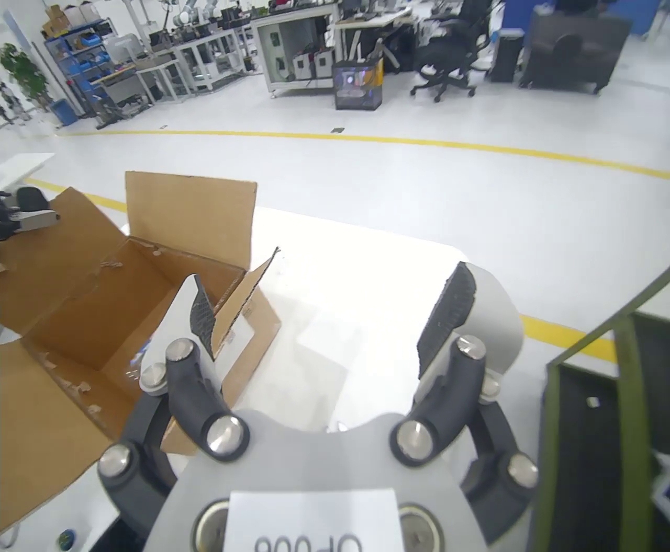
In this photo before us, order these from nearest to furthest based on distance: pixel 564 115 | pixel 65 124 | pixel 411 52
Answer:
pixel 564 115
pixel 411 52
pixel 65 124

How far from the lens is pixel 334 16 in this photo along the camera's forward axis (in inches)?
96.10

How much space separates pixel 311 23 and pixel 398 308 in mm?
4031

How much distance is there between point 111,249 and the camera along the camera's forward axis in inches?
17.92

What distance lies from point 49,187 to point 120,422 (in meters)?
4.136

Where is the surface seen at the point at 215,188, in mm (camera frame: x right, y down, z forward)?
(-156, -115, 355)

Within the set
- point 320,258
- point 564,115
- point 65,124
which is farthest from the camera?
point 65,124

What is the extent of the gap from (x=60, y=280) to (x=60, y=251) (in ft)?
0.162

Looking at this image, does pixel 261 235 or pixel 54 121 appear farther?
pixel 54 121

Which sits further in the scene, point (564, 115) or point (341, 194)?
point (564, 115)

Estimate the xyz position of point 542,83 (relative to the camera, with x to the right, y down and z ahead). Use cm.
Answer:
(230.7, -196.1, 236.2)

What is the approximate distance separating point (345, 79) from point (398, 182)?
161.4cm

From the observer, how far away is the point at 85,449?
226 mm

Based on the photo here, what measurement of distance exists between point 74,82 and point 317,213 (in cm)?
670.9

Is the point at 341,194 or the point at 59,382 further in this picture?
the point at 341,194

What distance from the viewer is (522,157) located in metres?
1.712

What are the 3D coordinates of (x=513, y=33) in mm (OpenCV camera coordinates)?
(1989, -2472, 2313)

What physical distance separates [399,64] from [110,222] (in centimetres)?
418.1

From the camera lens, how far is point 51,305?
1.272 ft

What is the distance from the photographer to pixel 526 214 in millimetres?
1367

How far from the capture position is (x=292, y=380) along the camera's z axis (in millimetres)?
409

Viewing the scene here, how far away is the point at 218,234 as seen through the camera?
37.1 centimetres

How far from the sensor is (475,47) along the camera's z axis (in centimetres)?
223.0
